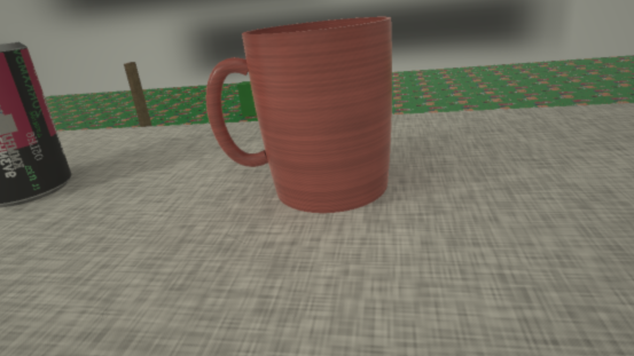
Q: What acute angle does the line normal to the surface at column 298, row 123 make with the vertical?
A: 87 deg
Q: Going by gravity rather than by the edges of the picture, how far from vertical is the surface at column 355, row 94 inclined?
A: 2 deg
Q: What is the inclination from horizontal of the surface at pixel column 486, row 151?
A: 0 deg
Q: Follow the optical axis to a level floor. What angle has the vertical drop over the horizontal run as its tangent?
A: 25 deg
